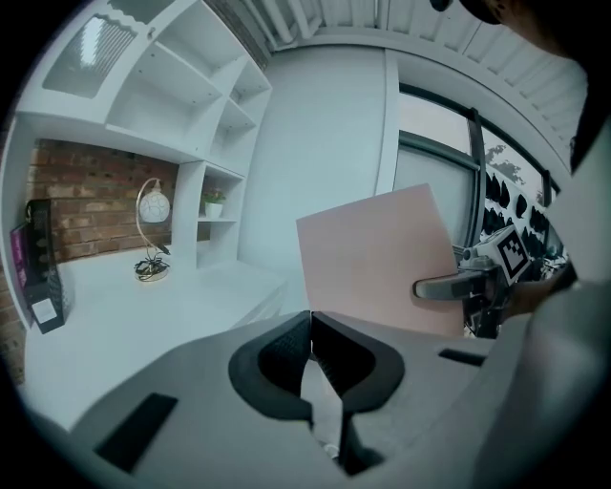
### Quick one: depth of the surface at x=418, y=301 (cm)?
16.7 cm

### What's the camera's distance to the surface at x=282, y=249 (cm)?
93.0 cm

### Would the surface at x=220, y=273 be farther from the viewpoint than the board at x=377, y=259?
Yes

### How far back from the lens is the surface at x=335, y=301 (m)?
0.213 m

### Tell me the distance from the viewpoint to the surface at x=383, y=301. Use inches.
7.4 in

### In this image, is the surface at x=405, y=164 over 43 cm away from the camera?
Yes

